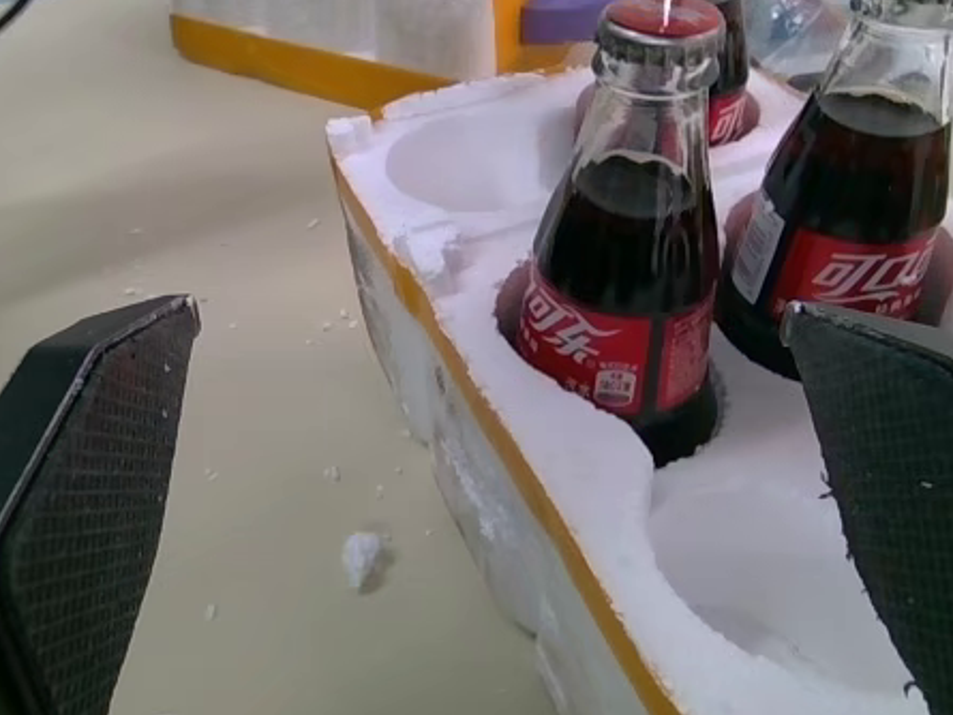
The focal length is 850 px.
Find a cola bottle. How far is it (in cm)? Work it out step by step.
Pixel: (615, 322)
Edges: (540, 227), (715, 230)
Apparent span = sqrt((715 - 540)**2 + (230 - 227)**2) = 175 px
Actual span ~ 4.3 cm
Distance = focal length * actual span / apparent span = 850 * 4.3 / 175 = 20.9 cm
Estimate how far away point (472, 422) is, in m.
0.235
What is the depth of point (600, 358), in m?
0.218
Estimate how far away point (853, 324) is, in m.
0.089
